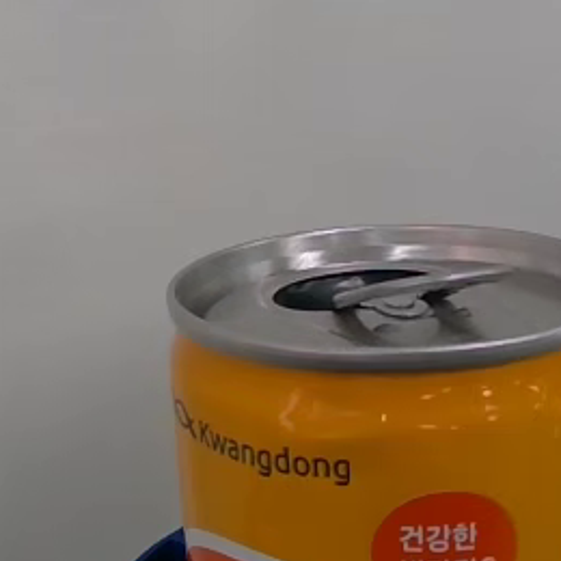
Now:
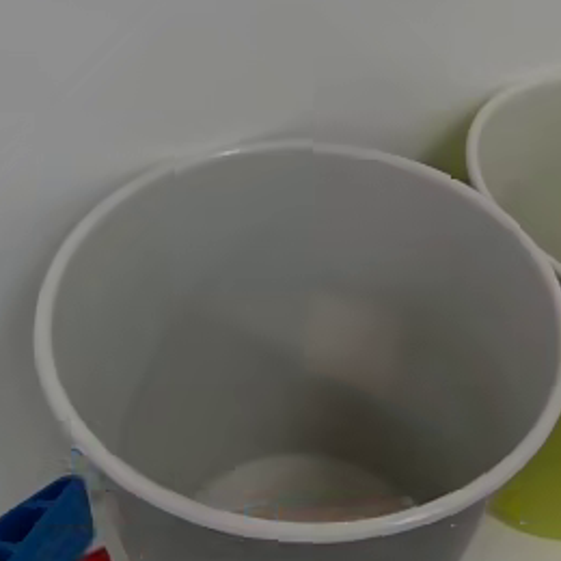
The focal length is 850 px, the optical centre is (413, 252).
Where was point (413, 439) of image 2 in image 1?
out of view
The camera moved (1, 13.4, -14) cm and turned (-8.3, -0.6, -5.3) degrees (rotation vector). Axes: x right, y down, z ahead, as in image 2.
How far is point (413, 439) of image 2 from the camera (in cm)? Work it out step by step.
Same point in image 1: out of view, so can't triangulate
Depth ≈ 48.7 cm
